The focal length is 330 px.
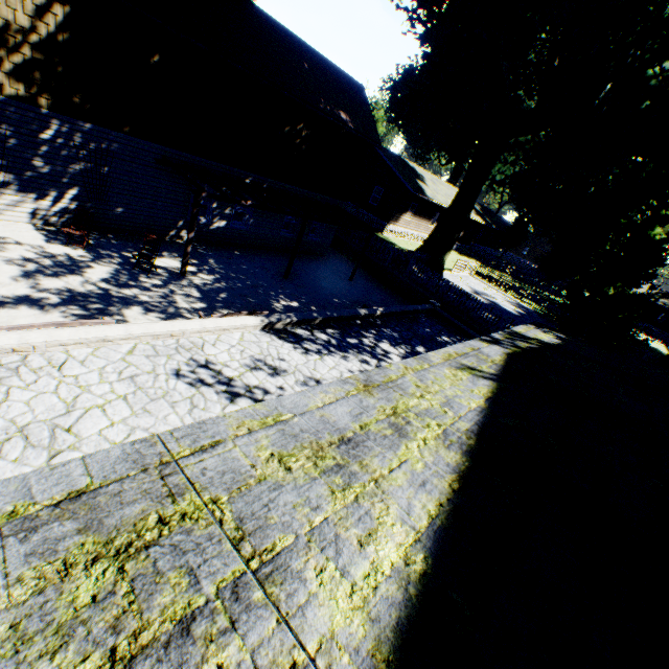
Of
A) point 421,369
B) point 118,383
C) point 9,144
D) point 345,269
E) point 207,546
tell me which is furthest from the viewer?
point 345,269

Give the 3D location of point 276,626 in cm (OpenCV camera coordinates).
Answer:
(-22, 110, 126)

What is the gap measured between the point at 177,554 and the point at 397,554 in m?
1.02

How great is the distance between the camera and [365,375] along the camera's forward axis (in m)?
3.44

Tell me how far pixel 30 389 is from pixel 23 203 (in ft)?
29.5

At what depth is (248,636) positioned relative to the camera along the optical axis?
3.97ft

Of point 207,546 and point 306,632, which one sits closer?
point 306,632

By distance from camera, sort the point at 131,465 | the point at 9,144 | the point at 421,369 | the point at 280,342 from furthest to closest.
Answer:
the point at 9,144
the point at 280,342
the point at 421,369
the point at 131,465

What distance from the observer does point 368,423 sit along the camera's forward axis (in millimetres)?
2648

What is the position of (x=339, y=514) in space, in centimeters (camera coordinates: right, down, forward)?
(3, 96, 179)

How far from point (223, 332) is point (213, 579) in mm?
7341

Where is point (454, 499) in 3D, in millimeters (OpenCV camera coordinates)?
(755, 1039, 2111)

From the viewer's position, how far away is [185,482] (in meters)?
1.73

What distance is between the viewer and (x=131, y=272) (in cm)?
1090

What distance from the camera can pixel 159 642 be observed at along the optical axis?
1132 mm

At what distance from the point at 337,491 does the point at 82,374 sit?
18.8 feet

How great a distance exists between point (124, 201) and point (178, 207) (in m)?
1.92

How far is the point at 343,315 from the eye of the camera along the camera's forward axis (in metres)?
11.4

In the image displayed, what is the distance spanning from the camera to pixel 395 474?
7.19 feet

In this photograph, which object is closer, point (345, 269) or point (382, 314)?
point (382, 314)

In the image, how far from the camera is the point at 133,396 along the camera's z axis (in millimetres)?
5738

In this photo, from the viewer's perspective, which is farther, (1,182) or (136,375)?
(1,182)

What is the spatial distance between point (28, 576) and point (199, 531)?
0.58m
